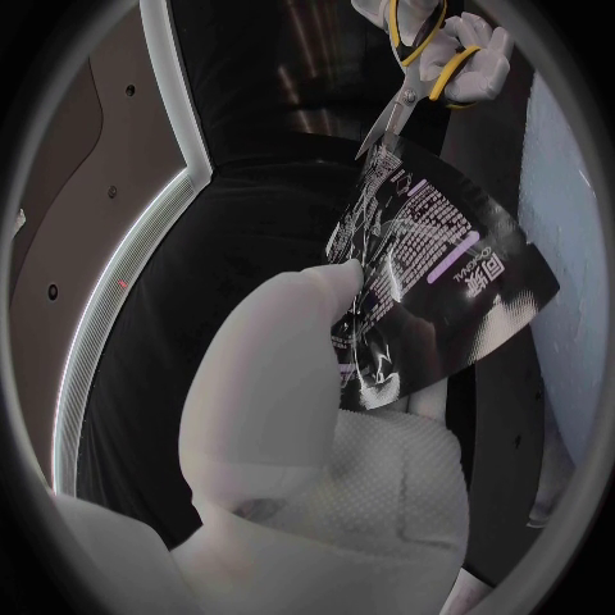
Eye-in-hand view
(1) What is the distance between the camera and the spot at (x=247, y=224)? Answer in meters.
Solution: Somewhere near 0.878m.
(2) The spot at (x=336, y=132) is how far from the camera? Answer in meters.
Solution: I'd say 0.864m.
(3) Tell me the distance from the viewpoint to the spot at (x=203, y=165). Answer in meters.
Solution: Depth: 1.061m.
(4) ok so the spot at (x=309, y=191) and the spot at (x=232, y=250), which one is further away from the camera in this shot
Solution: Looks like the spot at (x=309, y=191).
(5) Kindly provide the distance between the spot at (x=309, y=191) and the spot at (x=203, y=165). Answer in meters.
Solution: ~0.929m
(6) What's the distance from my viewpoint to the spot at (x=295, y=119)? Answer in meters.
Solution: About 0.852m from the camera.
(7) Under 0.4m from the camera, the spot at (x=172, y=241)? Yes or no?
Solution: no
